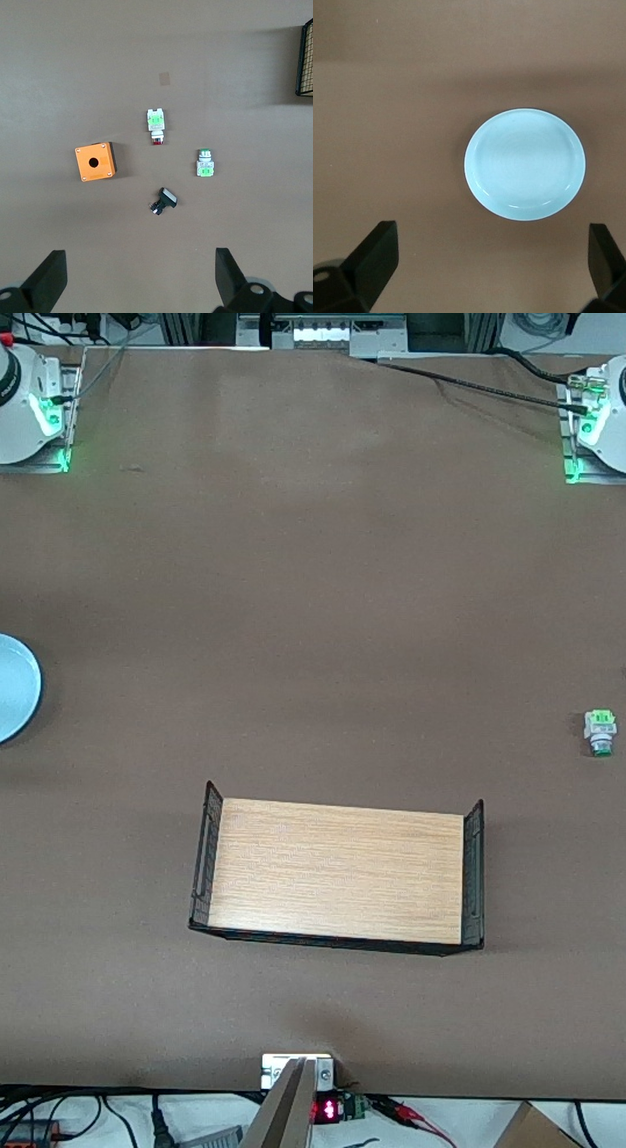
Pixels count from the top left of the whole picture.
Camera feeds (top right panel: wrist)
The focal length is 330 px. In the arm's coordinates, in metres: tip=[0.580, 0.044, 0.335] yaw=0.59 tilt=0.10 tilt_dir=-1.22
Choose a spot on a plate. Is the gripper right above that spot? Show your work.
Plate: pixel (525, 163)
Spot straight below the gripper: (513, 105)
Offset right in the image ≈ 0.017 m
Offset up in the image ≈ -0.093 m
Image right, in the arm's axes = (cos(yaw), sin(yaw)) = (cos(0.59), sin(0.59)) = (0.831, 0.556)
Image up, in the arm's axes = (-sin(yaw), cos(yaw)) = (-0.556, 0.831)
Move = offset right × image right + offset up × image up = 0.017 × (0.831, 0.556) + (-0.093) × (-0.556, 0.831) = (0.066, -0.068) m
New position = tip + move = (0.580, 0.044) + (0.066, -0.068) = (0.646, -0.024) m
Distance to move = √(0.066² + (-0.068)²) = 0.095 m
Lined up (within 0.02 m)? 0.095 ≥ 0.02, so no
